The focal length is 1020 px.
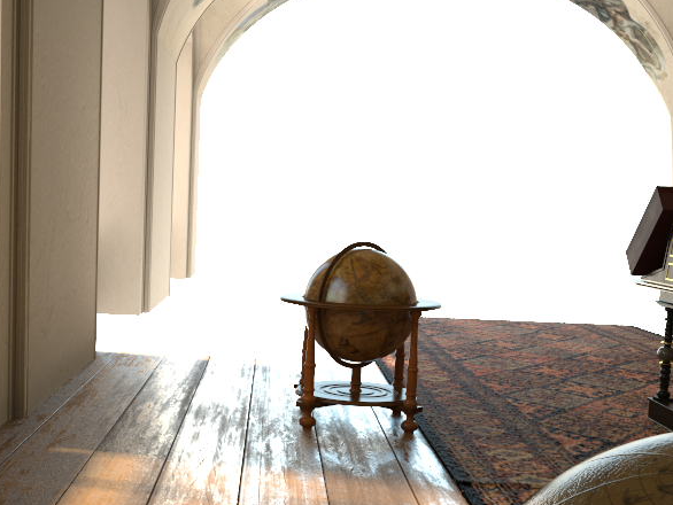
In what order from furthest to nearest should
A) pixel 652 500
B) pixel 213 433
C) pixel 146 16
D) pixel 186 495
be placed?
pixel 146 16
pixel 213 433
pixel 186 495
pixel 652 500

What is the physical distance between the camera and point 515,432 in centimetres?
797

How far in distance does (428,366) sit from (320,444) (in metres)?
4.08

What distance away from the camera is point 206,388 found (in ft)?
30.4

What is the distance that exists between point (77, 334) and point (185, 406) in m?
1.91

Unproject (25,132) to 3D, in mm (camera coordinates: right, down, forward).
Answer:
(-2318, -899, 7509)

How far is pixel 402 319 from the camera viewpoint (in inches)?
309

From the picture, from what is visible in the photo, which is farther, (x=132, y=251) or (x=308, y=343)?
(x=132, y=251)

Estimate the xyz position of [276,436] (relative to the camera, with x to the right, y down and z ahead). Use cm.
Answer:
(-44, 136, 745)

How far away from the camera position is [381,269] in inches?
309

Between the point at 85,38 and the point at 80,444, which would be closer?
the point at 80,444

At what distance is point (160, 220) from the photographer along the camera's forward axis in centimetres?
1666

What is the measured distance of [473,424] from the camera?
8.17 meters

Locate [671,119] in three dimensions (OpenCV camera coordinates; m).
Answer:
(7.77, -3.06, 24.89)

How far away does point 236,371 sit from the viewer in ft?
33.9

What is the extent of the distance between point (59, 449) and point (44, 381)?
1736mm

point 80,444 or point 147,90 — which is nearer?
point 80,444

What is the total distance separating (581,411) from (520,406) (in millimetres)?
510

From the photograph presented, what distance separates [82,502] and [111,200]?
32.3 ft

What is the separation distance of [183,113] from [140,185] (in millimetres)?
8065

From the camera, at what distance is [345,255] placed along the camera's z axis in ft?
26.2

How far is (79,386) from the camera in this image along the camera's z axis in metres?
9.02

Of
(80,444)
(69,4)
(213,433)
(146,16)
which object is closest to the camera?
(80,444)
